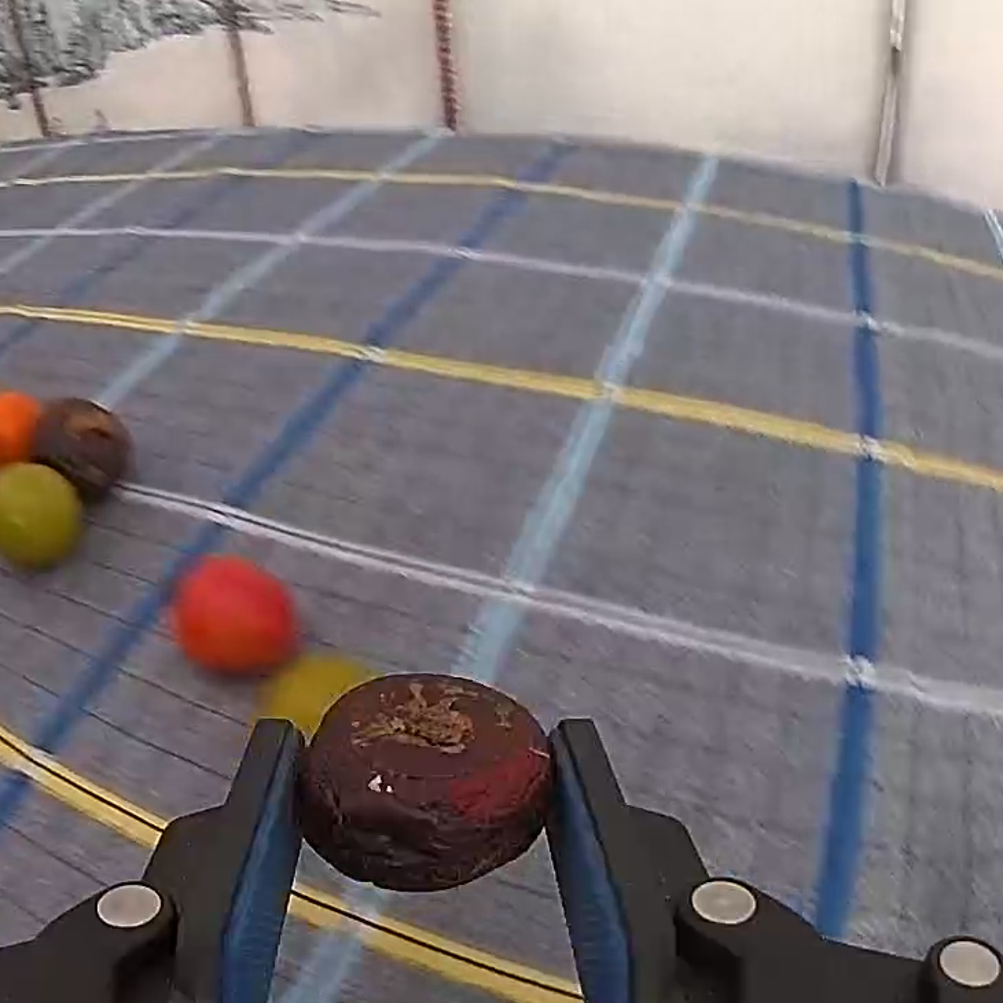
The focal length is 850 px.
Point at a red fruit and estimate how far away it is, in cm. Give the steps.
Position in the image: (234, 620)
Edges: (171, 614), (296, 614)
Apparent span = 296 − 171 = 125 px
True span ≈ 3.5 cm
Depth = focal length × true span ÷ apparent span = 850 × 3.5 ÷ 125 = 23.8 cm
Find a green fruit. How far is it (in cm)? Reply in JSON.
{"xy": [28, 507], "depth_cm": 25.8}
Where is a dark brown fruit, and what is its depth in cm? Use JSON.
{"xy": [425, 781], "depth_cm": 9.6}
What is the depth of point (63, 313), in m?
0.43
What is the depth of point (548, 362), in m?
0.34
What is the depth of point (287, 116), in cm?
115.3
